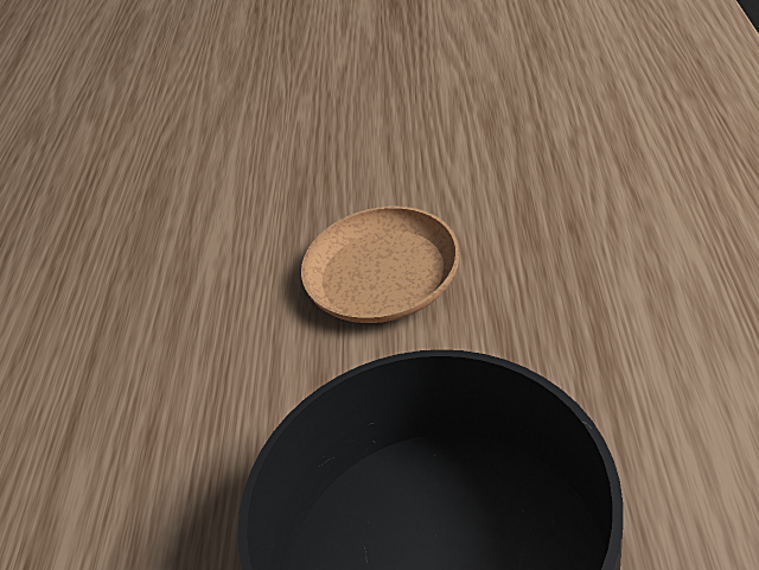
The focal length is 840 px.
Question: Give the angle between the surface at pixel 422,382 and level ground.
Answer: Around 90°

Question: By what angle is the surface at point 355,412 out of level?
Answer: Around 90°

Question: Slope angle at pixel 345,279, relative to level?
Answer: Around 0°

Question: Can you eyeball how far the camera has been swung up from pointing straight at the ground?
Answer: Around 46°

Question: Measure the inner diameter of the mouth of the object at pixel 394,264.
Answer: Around 5cm

